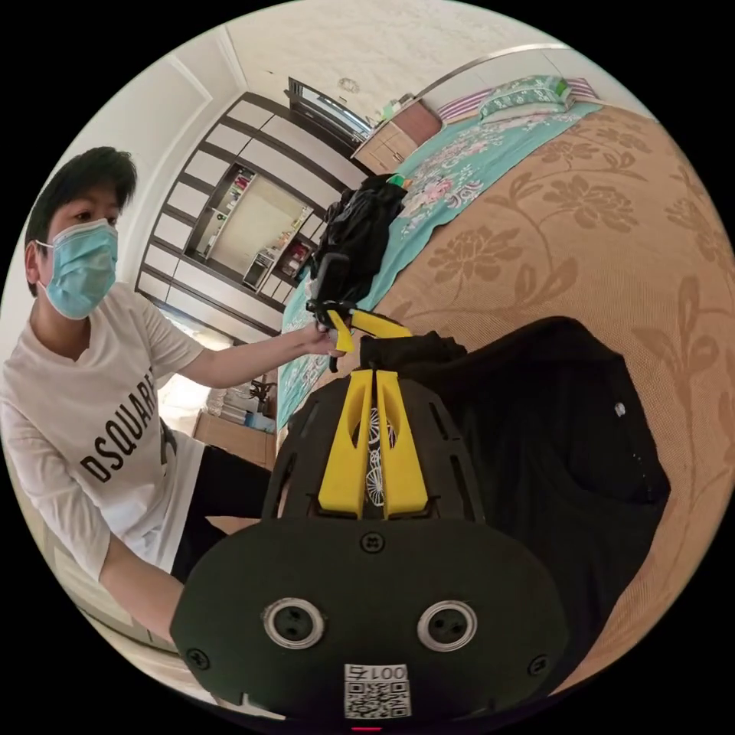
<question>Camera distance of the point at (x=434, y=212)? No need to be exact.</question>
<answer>0.43 metres</answer>
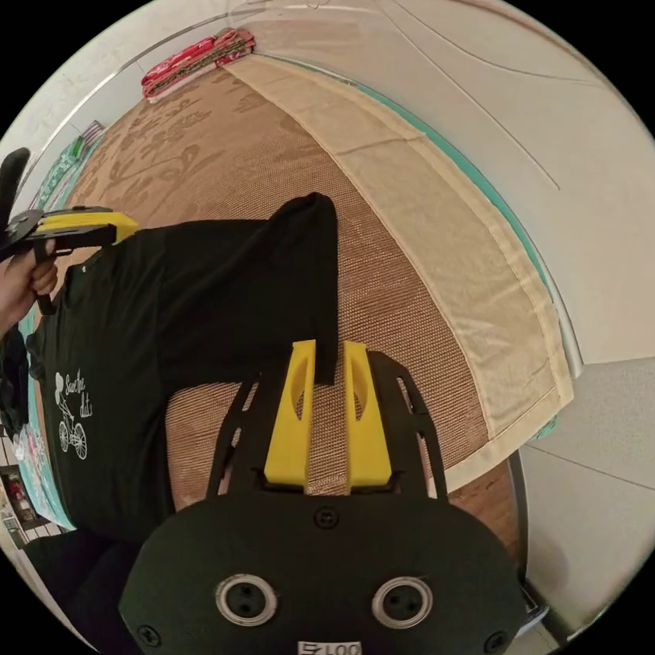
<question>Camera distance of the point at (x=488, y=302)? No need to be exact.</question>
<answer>0.17 metres</answer>
